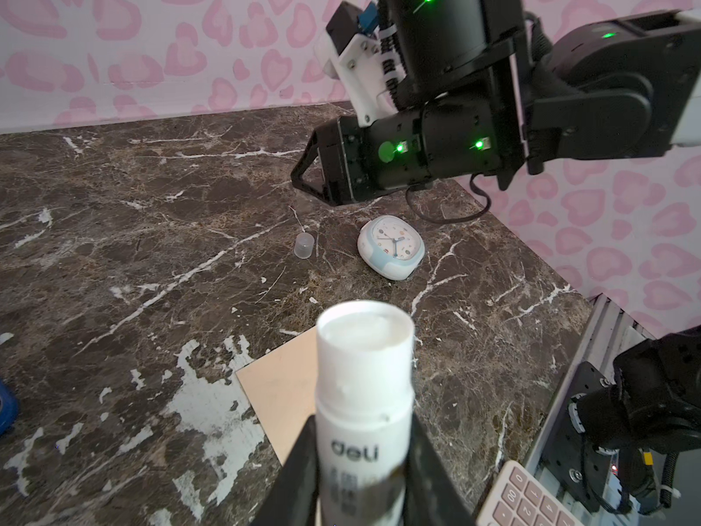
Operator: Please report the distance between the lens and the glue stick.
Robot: In camera coordinates, the glue stick has a depth of 2.5 inches.
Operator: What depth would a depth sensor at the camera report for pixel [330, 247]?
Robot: The depth of pixel [330, 247] is 17.6 inches.
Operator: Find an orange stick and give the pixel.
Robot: I can't find the orange stick in this picture.
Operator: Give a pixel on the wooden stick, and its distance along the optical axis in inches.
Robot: This photo doesn't show any wooden stick.
